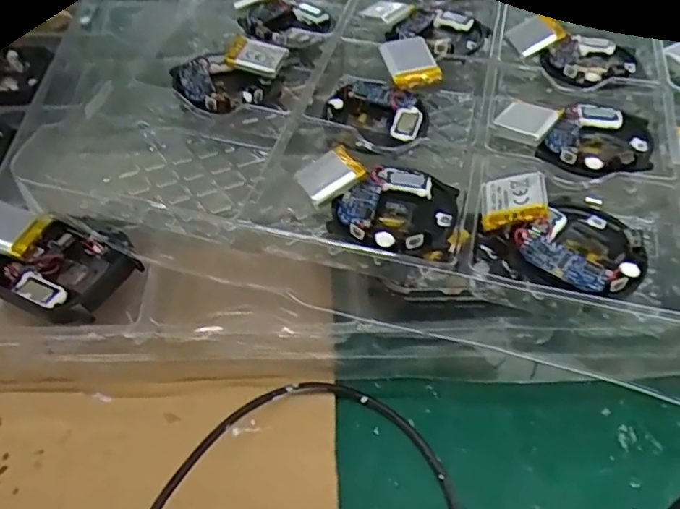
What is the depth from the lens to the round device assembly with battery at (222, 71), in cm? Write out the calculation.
Opposite edges: (170, 70), (283, 65)
Physical size across the line of sight ≈ 4.9 cm
Size in pixels = sqrt((283 - 170)^2 + (70 - 65)^2) = 113 px
Focal length ≈ 570 px
Distance from the camera = focal length * physical size / size in pixels = 570 * 4.9 / 113 = 24.7 cm
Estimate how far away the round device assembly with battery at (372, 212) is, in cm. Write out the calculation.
Opposite edges: (295, 177), (468, 233)
Physical size across the line of sight ≈ 6.4 cm
Size in pixels = sqrt((468 - 295)^2 + (233 - 177)^2) = 182 px
Distance from the camera = focal length * physical size / size in pixels = 570 * 6.4 / 182 = 20.0 cm
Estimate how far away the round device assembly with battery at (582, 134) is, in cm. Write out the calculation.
Opposite edges: (493, 123), (648, 127)
Physical size across the line of sight ≈ 6.1 cm
Size in pixels = sqrt((648 - 493)^2 + (127 - 123)^2) = 155 px
Distance from the camera = focal length * physical size / size in pixels = 570 * 6.1 / 155 = 22.4 cm
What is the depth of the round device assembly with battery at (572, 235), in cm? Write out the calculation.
Opposite edges: (478, 221), (647, 255)
Physical size across the line of sight ≈ 5.8 cm
Size in pixels = sqrt((647 - 478)^2 + (255 - 221)^2) = 172 px
Distance from the camera = focal length * physical size / size in pixels = 570 * 5.8 / 172 = 19.2 cm
